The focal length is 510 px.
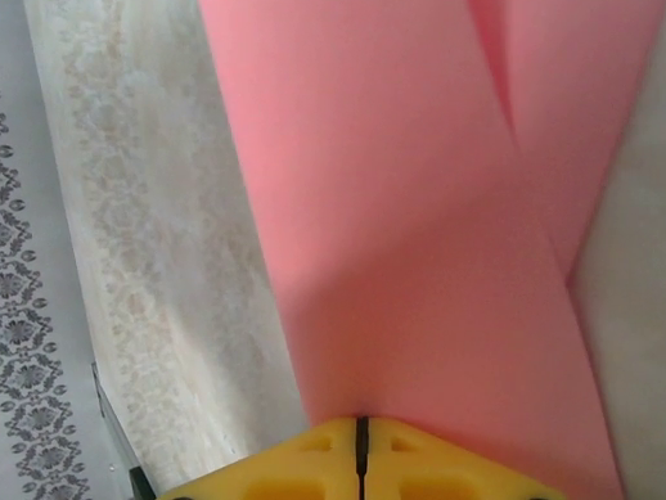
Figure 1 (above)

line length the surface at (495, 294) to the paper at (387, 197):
2.3 cm
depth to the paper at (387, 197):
8.4 cm
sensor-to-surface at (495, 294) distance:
7.7 cm
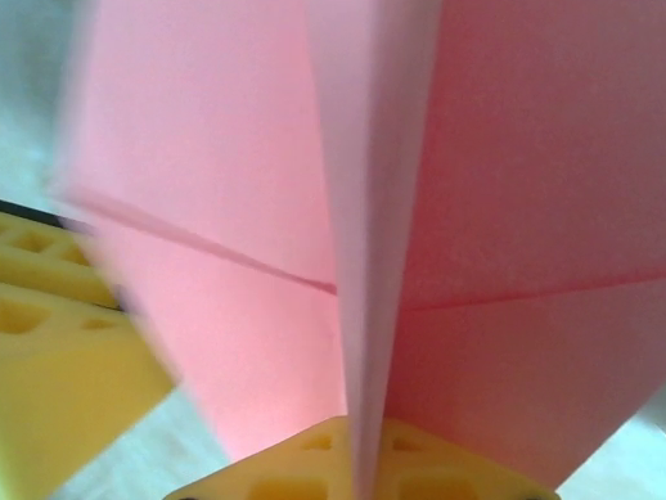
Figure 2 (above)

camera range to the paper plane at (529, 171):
8.7 cm
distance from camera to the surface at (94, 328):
10.1 cm
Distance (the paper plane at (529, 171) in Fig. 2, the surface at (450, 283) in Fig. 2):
2.4 cm
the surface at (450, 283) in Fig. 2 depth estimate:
8.8 cm
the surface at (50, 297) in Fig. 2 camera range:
10.4 cm
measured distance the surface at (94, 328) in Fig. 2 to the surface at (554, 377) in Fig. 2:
8.7 cm
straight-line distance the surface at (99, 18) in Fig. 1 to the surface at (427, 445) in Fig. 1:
28.2 cm
